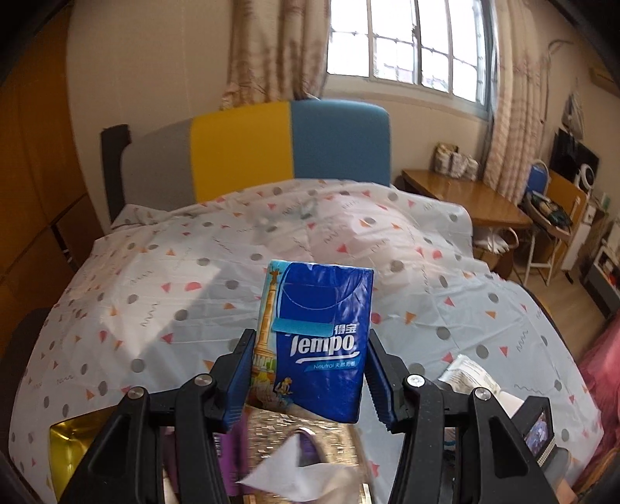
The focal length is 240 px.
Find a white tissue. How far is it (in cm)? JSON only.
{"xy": [283, 471], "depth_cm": 15.2}
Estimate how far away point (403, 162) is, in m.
1.083
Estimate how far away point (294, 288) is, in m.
0.102
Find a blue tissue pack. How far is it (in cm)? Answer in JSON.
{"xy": [309, 359], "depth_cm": 9.3}
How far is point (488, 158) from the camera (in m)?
0.947
